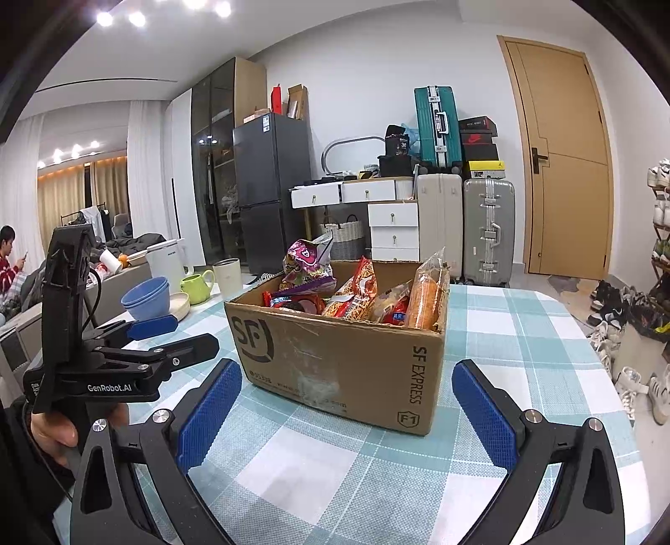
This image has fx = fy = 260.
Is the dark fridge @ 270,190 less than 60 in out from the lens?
no
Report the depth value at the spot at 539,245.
Looks like 1660 mm.
